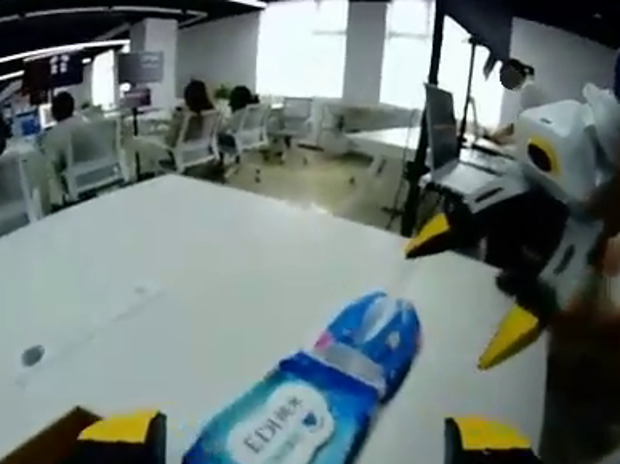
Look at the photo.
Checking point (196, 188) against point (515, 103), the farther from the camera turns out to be point (515, 103).
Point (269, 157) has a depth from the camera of 173.5 inches.
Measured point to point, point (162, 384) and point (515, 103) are 173.7 inches apart.
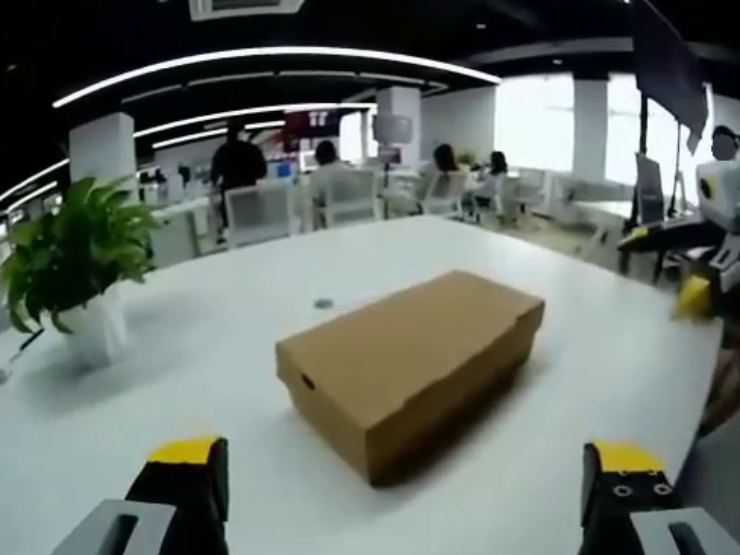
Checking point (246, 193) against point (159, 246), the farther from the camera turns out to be point (159, 246).
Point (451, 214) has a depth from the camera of 117.7 inches.
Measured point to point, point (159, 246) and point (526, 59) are 219.3 inches apart.
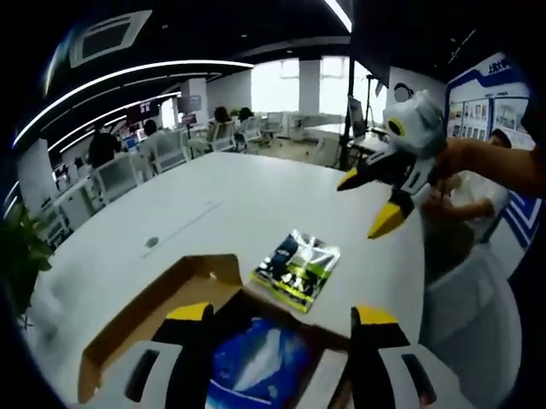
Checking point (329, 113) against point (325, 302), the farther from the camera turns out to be point (329, 113).
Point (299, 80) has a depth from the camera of 140.6 inches.
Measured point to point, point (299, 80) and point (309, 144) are 73.2 inches apart.
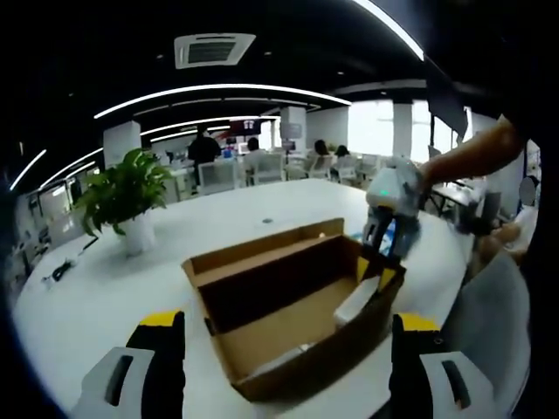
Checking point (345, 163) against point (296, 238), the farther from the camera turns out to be point (345, 163).
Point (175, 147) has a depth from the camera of 202.2 inches.
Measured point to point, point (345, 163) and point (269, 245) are 132.1 inches apart.
